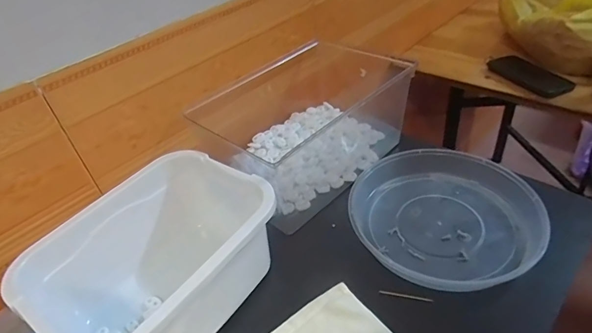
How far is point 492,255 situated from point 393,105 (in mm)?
298

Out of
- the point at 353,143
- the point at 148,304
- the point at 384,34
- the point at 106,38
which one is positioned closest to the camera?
the point at 148,304

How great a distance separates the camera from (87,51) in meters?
1.031

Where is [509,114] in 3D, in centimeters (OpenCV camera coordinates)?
(83.8, -20.4, 153.7)

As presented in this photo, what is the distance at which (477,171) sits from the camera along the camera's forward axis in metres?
0.576

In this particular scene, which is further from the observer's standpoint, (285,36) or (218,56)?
(285,36)

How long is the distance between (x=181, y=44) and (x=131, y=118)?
0.398 ft

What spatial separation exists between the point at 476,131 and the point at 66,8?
1.544 meters

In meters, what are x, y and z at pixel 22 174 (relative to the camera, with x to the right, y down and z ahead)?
(-0.316, 0.009, 0.454)

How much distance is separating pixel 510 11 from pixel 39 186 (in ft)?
3.245

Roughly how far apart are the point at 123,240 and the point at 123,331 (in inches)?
4.28

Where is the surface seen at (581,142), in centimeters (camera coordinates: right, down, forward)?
(116.4, -9.9, 159.7)

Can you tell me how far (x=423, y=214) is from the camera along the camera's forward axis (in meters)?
0.544

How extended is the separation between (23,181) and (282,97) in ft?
1.369

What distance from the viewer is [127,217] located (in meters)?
0.498

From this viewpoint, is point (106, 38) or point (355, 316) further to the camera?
point (106, 38)

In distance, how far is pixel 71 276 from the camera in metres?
0.445

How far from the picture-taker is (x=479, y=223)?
1.710 ft

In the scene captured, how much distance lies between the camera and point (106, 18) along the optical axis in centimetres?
100.7

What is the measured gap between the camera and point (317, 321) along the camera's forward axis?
0.437m

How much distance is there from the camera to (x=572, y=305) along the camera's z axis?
119.6 centimetres

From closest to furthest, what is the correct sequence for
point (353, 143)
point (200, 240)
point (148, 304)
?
point (148, 304), point (200, 240), point (353, 143)

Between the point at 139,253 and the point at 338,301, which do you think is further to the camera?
the point at 139,253
